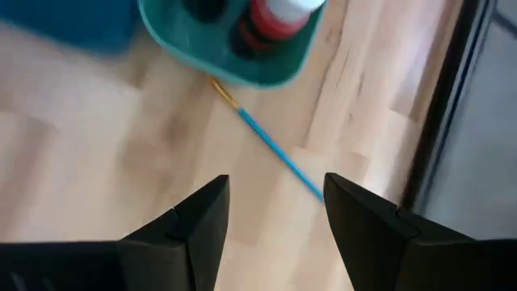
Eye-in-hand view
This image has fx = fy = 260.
Under 18 centimetres from my fingertips to the blue brush at (x=271, y=143)?
Options: Yes | No
Answer: Yes
